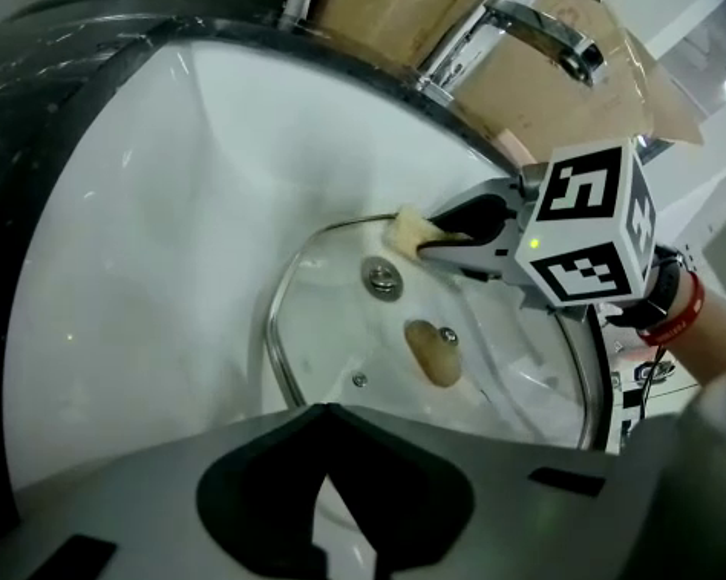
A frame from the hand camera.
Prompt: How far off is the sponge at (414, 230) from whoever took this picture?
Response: 246 mm

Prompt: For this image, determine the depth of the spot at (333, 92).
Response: 141 mm

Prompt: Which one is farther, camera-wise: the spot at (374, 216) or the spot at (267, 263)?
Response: The spot at (374, 216)

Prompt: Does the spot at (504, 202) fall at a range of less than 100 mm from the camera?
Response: Nope

